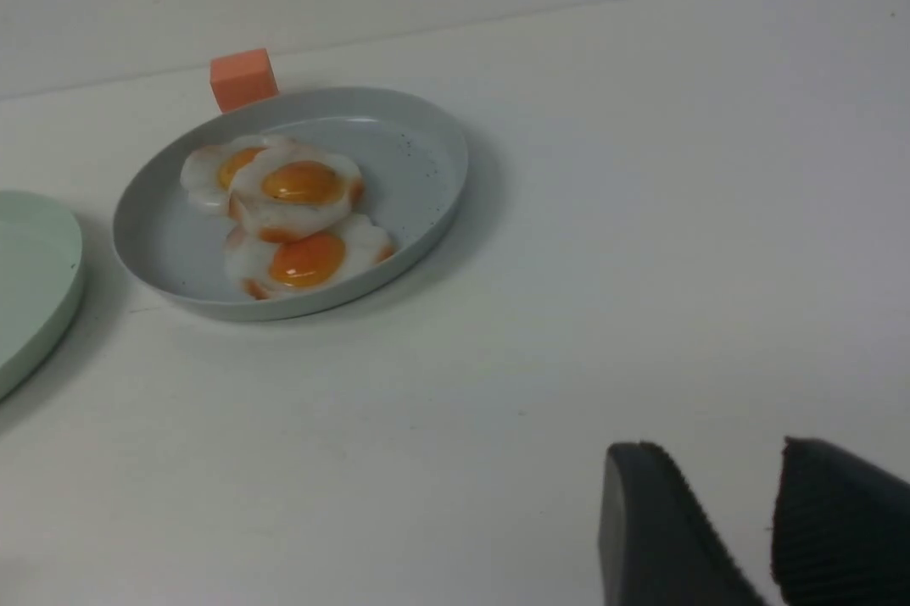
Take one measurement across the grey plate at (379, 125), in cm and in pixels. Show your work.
Actual size ≈ 18.6 cm
Edge pixels: (122, 262), (466, 147)
Size in the image = sqrt((466 - 122)^2 + (262 - 147)^2) = 363 px
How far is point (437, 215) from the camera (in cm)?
38.8
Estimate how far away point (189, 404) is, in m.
0.33
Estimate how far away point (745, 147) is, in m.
0.39
